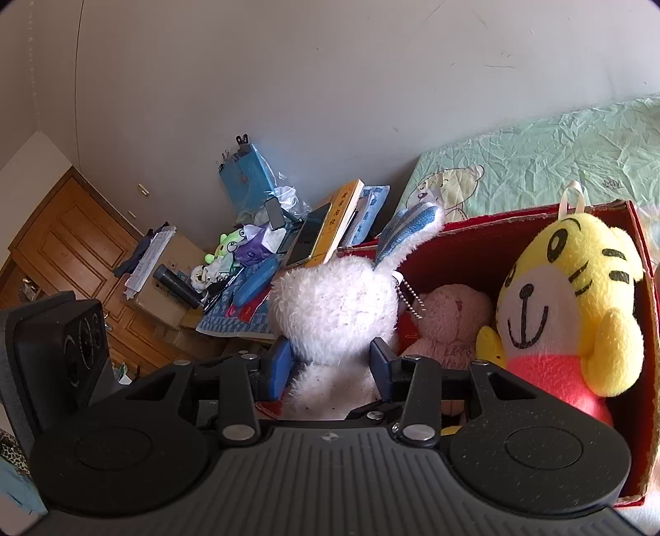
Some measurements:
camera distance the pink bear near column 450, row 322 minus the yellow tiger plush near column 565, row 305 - 4 in
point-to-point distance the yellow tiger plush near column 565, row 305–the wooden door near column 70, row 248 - 109 in
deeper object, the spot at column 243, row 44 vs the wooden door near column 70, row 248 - the wooden door near column 70, row 248
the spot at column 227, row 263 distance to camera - 38 in
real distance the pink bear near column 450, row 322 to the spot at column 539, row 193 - 11 in
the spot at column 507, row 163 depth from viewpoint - 17 in
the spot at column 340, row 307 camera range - 5 in
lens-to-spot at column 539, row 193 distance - 14 in
